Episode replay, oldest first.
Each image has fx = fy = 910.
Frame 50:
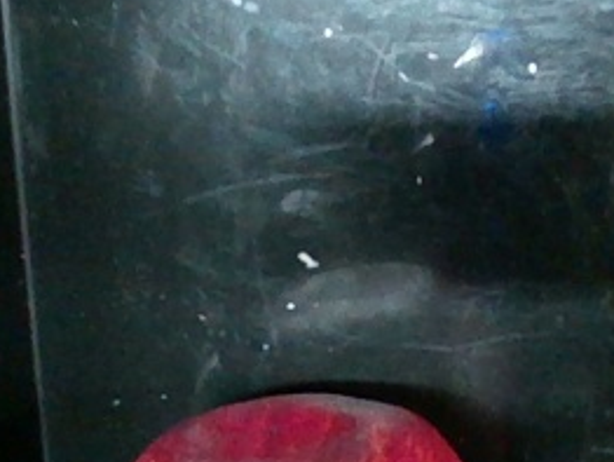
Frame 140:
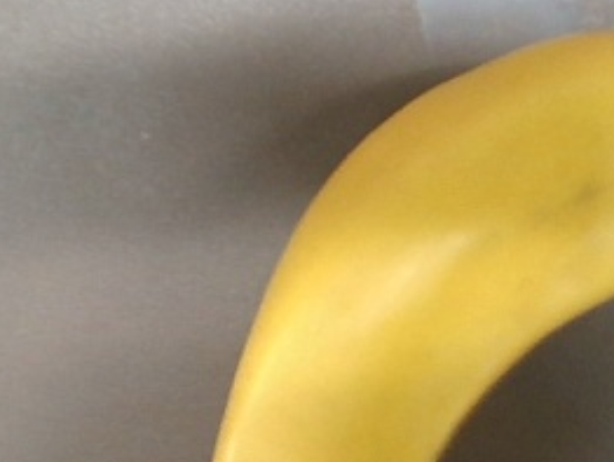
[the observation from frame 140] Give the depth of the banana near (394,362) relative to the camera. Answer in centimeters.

11.8

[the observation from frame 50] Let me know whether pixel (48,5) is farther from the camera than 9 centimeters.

Yes

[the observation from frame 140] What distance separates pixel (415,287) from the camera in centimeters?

11.6

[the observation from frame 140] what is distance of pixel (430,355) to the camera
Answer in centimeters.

11.8

